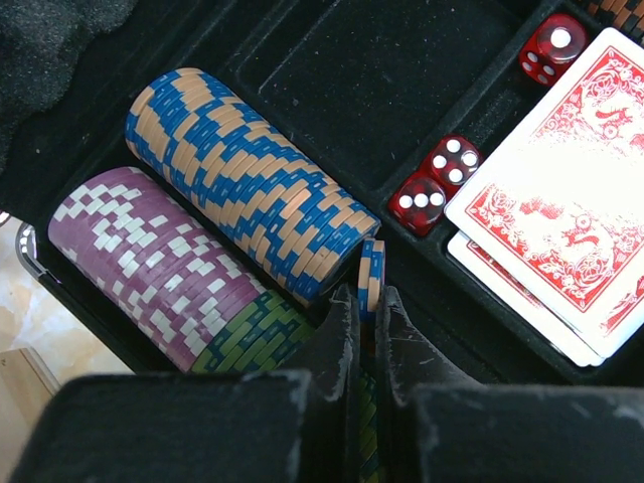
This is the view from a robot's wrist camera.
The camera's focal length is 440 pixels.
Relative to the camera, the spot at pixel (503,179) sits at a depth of 0.141 metres.
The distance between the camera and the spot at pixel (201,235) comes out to 0.150 metres.
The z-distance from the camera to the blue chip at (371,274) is 0.133 metres.
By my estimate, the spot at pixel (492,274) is 0.140 metres from the camera.
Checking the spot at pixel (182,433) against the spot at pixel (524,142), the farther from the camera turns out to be the spot at pixel (524,142).
